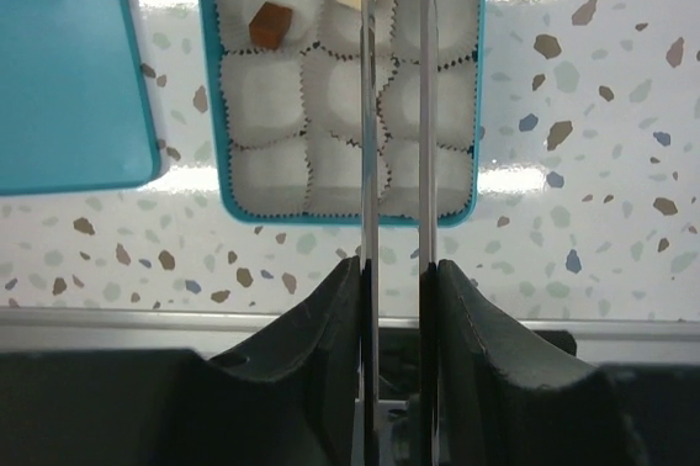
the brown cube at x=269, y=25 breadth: 2.3 cm
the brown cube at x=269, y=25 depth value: 33.4 cm
